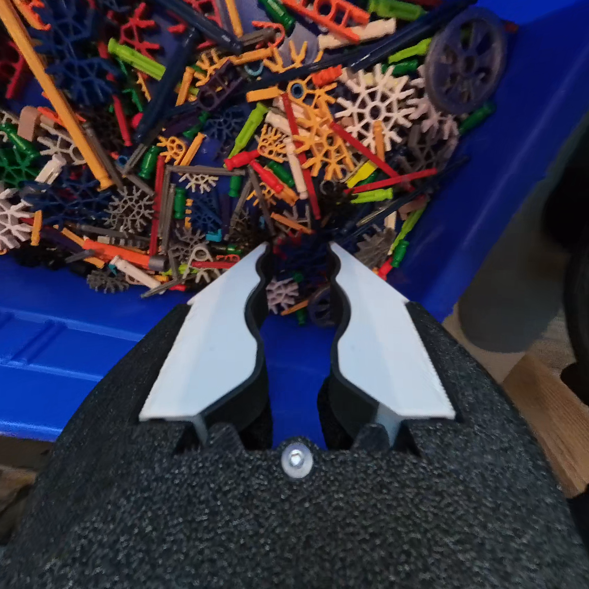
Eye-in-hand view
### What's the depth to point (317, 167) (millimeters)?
approx. 141 mm

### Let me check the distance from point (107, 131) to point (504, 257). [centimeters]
approx. 24.5 cm

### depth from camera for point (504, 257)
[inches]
approx. 7.4 in

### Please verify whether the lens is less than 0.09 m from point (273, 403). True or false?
false

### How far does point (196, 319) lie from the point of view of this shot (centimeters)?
approx. 9.0 cm

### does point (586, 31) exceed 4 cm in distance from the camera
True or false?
true

